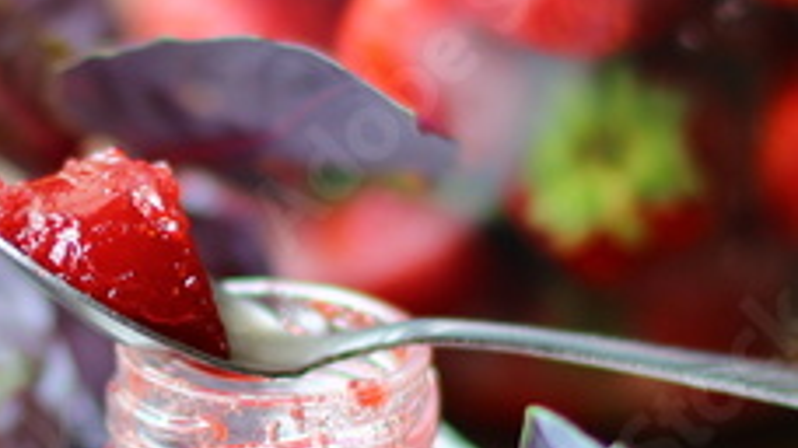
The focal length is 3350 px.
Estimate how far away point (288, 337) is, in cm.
43.5
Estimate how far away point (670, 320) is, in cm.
52.4
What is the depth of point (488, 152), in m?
0.509
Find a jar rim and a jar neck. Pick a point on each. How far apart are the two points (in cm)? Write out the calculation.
Jar rim: pixel (288, 386), depth ≈ 43.4 cm
Jar neck: pixel (278, 414), depth ≈ 43.1 cm
Difference in the image plane ≈ 0.4 cm
Depth difference = 43.4 - 43.1 = 0.3 cm
Distance = sqrt(difference in the image plane^2 + depth difference^2) = sqrt(0.4^2 + 0.3^2) = 0.5 cm
